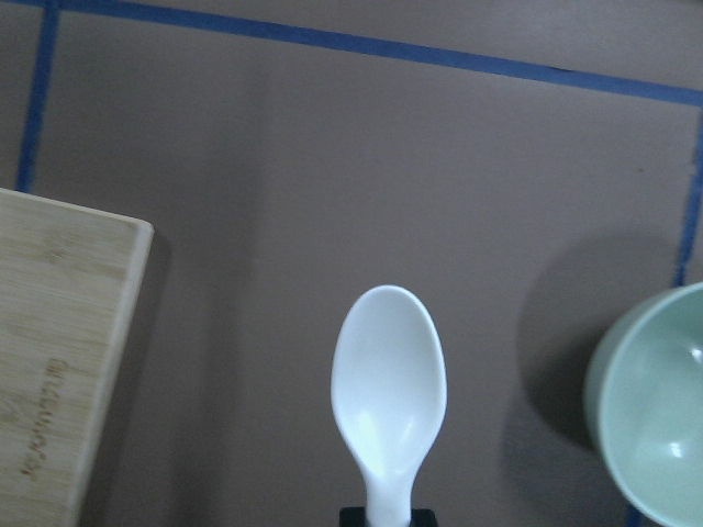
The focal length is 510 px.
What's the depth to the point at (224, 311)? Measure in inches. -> 11.9 inches
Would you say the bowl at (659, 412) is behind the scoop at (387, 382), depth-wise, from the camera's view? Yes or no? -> yes
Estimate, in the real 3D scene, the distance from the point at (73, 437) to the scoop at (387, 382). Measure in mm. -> 218 millimeters
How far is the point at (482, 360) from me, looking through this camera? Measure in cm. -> 30.9 centimeters
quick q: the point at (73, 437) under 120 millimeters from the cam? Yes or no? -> no
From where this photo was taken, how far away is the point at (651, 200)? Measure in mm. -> 312 millimeters
